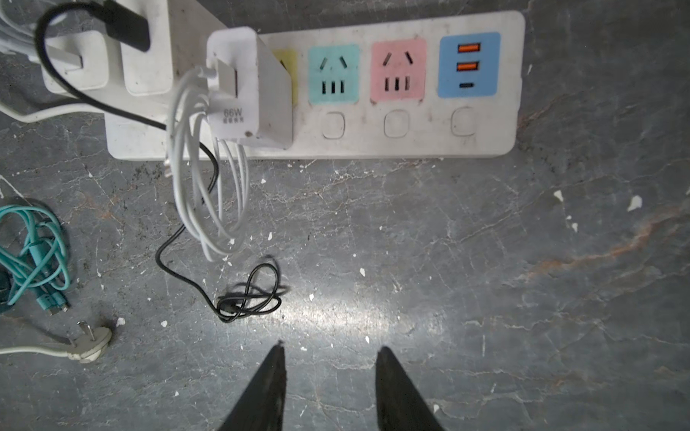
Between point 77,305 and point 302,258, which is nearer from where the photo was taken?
point 302,258

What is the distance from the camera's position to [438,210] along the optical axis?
0.660 ft

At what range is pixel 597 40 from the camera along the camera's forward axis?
17.4 centimetres

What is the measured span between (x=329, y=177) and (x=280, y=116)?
0.07m

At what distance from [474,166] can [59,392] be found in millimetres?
482

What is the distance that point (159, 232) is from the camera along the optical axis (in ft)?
0.76

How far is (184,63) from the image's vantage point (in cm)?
12.8

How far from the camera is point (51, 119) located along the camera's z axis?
0.756ft

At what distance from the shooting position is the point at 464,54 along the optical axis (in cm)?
15.9

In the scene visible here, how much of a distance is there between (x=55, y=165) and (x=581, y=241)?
0.46m

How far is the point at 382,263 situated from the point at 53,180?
329 mm

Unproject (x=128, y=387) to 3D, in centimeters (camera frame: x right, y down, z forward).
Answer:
(-23.2, 17.1, 26.3)

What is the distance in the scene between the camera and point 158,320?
24.7cm

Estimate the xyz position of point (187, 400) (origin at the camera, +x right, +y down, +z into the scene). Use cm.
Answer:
(-16.2, 17.7, 25.6)

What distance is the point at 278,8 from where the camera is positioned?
193 mm

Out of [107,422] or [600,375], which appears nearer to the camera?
[600,375]

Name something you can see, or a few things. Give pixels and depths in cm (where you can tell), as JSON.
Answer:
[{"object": "yellow socket", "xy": [291, 66], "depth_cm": 17.0}, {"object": "teal socket", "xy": [333, 73], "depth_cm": 16.8}, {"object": "end white plug", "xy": [77, 62], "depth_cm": 12.2}, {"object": "power strip", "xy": [376, 141], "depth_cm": 17.2}, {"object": "black lead", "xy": [128, 25], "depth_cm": 11.2}, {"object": "black cable coil", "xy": [250, 295]}]

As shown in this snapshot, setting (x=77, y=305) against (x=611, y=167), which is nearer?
(x=611, y=167)
